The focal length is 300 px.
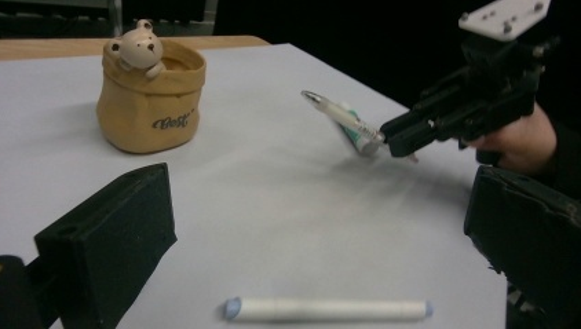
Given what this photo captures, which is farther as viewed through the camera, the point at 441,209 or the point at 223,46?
the point at 223,46

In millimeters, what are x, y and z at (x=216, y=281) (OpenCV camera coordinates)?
(-47, 75, 190)

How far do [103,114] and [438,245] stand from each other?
1.046ft

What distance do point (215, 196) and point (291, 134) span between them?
0.15 metres

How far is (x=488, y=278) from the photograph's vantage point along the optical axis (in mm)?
272

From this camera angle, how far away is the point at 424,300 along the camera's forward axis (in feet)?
0.75

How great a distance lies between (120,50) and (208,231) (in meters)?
0.14

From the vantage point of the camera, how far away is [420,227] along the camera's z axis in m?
0.30

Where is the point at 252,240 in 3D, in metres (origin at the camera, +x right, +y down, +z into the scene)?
(-0.028, 0.057, 0.224)

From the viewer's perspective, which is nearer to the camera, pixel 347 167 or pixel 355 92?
pixel 347 167

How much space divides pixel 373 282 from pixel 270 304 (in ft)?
0.30

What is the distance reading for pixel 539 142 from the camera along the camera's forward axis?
285 millimetres

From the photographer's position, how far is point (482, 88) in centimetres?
26.8

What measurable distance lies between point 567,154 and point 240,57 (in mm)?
456

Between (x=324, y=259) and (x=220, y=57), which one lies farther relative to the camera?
(x=220, y=57)

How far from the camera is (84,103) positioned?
0.29 meters

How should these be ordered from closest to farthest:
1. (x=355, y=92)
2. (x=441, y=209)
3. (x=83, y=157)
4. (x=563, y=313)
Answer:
(x=563, y=313) → (x=83, y=157) → (x=441, y=209) → (x=355, y=92)

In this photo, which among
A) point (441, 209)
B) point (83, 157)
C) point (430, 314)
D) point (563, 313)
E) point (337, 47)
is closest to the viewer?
point (563, 313)

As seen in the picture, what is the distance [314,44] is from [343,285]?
4.129 feet

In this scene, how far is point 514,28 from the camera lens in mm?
232

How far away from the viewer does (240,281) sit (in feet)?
0.64

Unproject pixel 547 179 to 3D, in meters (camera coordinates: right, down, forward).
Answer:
(0.267, 0.016, 0.308)

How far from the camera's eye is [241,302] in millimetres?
172
